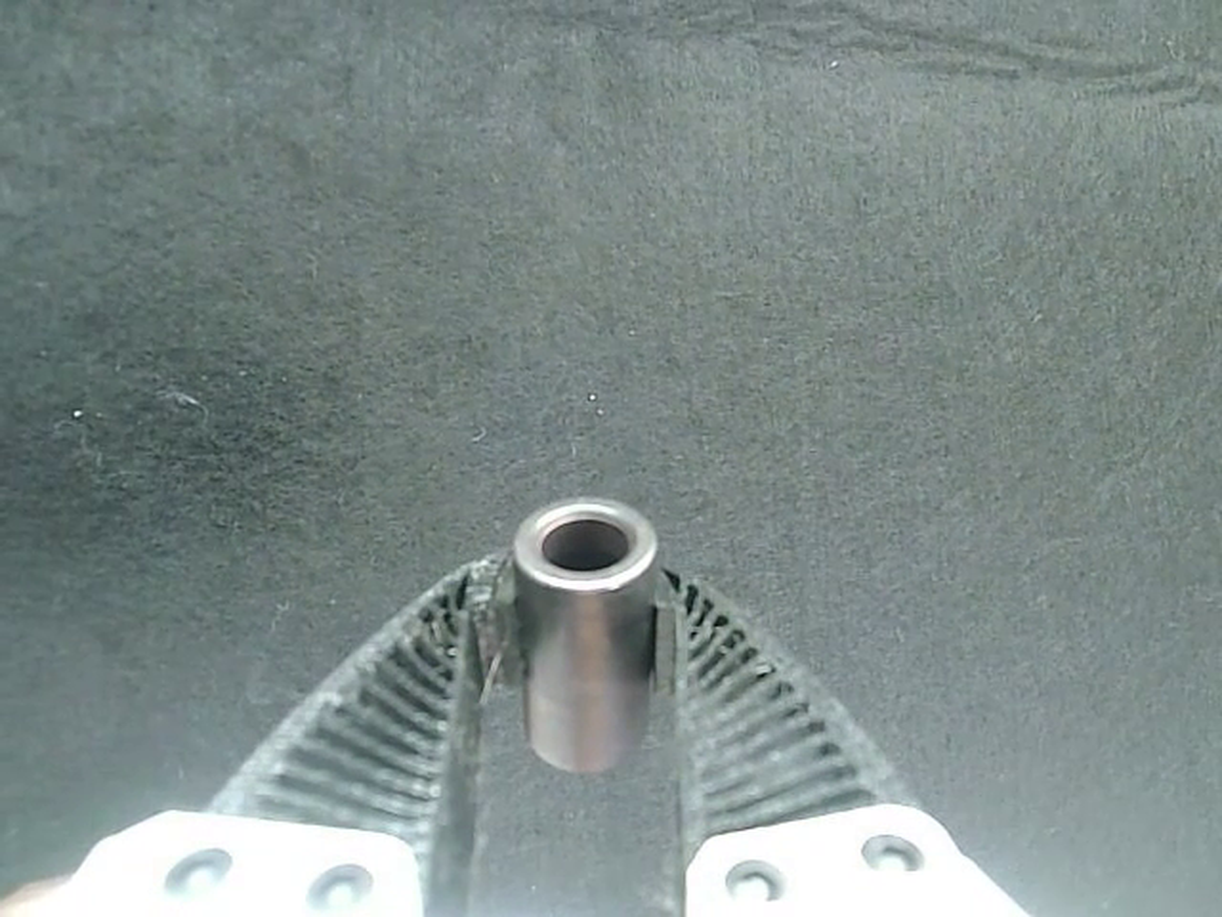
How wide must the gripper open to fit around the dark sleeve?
1.9 centimetres
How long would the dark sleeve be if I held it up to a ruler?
4.2 centimetres
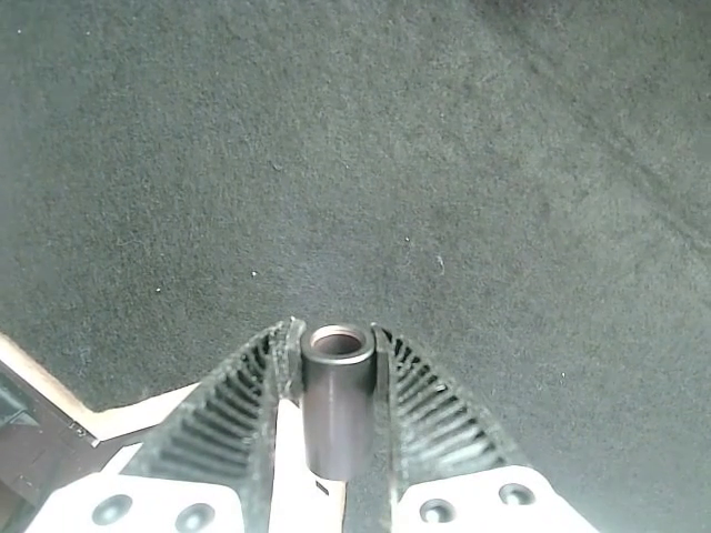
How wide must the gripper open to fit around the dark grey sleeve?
1.8 centimetres
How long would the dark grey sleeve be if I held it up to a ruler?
4.1 centimetres
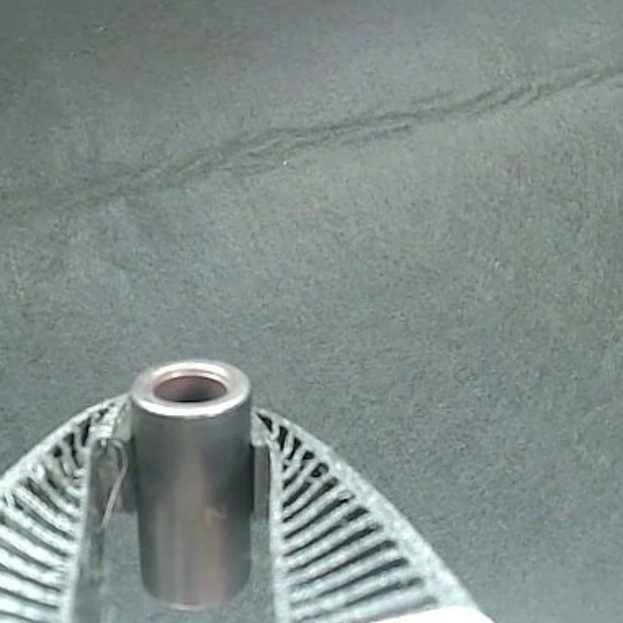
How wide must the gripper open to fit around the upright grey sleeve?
2.1 centimetres
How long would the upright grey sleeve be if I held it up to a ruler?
4.2 centimetres
